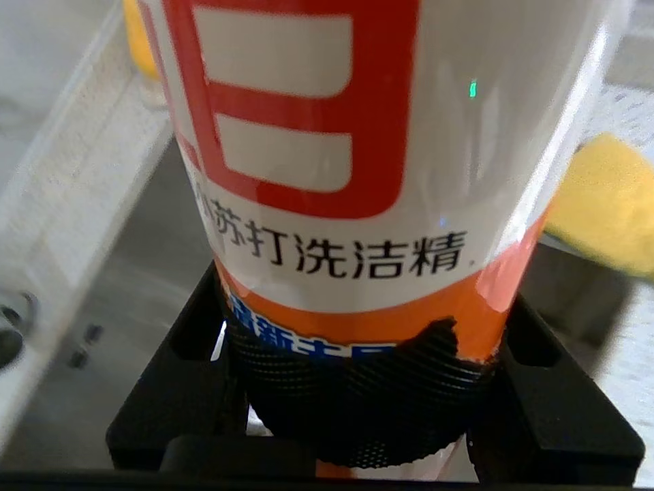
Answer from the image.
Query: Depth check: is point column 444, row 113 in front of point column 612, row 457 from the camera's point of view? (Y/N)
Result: Y.
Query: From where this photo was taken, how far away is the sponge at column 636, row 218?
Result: 0.243 metres.
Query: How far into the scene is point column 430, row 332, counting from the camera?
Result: 0.071 metres.
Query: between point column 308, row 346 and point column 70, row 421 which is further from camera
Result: Point column 70, row 421.
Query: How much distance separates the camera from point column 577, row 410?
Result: 0.081 metres.
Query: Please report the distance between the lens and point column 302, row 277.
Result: 0.065 metres.
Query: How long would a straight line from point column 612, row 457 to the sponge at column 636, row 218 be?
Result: 0.213 metres.
